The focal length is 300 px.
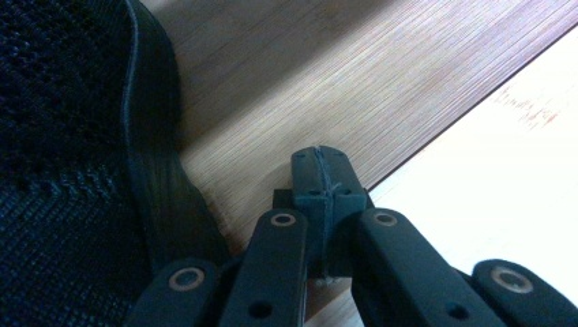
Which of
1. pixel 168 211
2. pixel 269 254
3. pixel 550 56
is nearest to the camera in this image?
pixel 269 254

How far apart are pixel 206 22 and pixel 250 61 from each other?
0.041 meters

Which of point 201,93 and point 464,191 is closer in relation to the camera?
point 464,191

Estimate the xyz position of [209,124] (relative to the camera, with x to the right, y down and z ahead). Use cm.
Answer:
(-3.7, -1.8, 13.7)

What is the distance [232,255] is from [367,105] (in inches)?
3.10

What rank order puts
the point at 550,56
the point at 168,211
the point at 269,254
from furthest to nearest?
the point at 550,56, the point at 168,211, the point at 269,254

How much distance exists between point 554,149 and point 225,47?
14.5 centimetres

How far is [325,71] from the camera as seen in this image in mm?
133

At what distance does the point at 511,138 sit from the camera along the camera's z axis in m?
0.107

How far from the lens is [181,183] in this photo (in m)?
0.108

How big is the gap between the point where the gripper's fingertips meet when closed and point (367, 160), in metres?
0.023

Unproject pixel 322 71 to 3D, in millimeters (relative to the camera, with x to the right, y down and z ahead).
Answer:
(15, -42, 133)

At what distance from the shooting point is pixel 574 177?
0.099 m

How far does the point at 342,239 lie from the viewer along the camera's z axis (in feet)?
0.261

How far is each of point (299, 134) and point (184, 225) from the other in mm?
59

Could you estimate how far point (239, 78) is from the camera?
0.467ft

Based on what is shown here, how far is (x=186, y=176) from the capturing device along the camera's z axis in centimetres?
12.8

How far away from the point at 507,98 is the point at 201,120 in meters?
0.127

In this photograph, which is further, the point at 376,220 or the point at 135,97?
the point at 135,97

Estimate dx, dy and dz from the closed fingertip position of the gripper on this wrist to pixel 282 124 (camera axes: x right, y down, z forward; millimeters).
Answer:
(-12, -25, 15)

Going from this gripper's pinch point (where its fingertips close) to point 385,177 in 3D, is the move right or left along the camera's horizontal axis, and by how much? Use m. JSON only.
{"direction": "right", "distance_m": 0.027}

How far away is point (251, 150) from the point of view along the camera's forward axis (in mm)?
128

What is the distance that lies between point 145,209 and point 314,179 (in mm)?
49

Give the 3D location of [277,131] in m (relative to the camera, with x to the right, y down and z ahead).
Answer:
(-0.005, -0.014, 0.128)

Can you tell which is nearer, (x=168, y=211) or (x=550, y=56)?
(x=168, y=211)

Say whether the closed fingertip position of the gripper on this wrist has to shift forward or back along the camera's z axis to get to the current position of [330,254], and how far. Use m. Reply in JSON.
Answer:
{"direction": "back", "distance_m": 0.032}

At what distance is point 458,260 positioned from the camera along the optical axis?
0.098m
